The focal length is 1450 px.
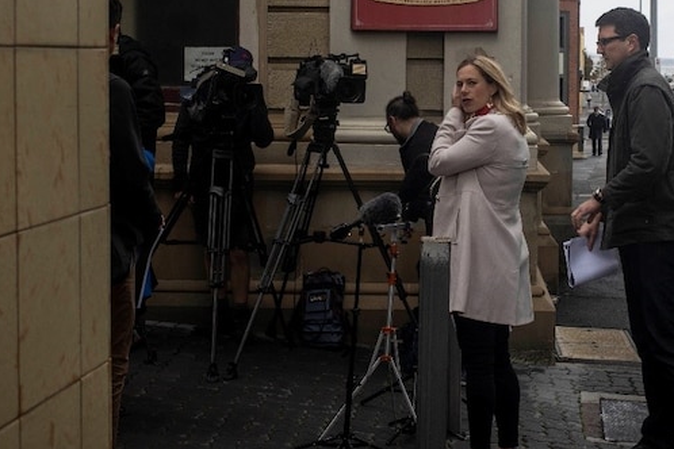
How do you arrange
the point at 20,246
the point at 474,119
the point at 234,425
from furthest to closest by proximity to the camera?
the point at 234,425 > the point at 474,119 > the point at 20,246

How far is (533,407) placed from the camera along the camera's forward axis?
319 inches

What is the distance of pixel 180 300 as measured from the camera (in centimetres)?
1009

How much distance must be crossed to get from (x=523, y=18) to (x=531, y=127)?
6.16 feet

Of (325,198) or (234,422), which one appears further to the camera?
(325,198)

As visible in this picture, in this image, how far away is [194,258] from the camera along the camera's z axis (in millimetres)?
10095

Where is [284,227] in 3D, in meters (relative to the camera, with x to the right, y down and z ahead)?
(-0.34, 0.02, 9.51)

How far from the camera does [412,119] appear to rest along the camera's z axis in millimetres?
8414

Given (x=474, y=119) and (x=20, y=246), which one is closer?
(x=20, y=246)

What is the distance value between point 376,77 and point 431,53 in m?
0.41

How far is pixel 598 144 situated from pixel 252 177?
39465 millimetres

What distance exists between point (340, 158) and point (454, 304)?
10.5 feet

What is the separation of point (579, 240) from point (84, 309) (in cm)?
351

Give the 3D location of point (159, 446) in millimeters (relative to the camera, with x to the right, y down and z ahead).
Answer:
(-844, 1056, 6958)

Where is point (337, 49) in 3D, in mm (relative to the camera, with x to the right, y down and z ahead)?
(5, -1205, 9962)

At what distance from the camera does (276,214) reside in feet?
32.7

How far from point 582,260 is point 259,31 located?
3.93 m

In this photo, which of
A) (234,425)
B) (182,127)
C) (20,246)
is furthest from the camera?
(182,127)

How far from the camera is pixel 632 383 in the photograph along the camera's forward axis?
8828 mm

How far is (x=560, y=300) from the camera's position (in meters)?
12.5

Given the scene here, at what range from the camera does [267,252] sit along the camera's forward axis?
9.71 metres

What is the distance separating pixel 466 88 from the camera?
20.8 ft

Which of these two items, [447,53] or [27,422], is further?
[447,53]
